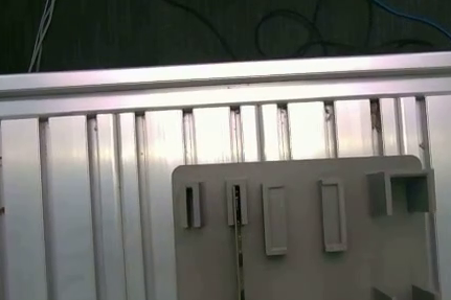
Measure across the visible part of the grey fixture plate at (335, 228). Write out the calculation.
True size ~ 20.6 cm
Edge pixels: (179, 298), (429, 287)
Apparent size = sqrt((429 - 179)**2 + (298 - 287)**2) = 250 px
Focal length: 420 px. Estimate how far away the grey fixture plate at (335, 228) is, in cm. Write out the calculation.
Depth = focal length * true size / apparent size = 420 * 20.6 / 250 = 34.6 cm
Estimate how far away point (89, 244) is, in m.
0.340
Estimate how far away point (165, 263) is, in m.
0.341
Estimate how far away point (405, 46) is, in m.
1.201
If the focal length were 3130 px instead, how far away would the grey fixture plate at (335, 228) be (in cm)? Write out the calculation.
Depth = focal length * true size / apparent size = 3130 * 20.6 / 250 = 257.9 cm
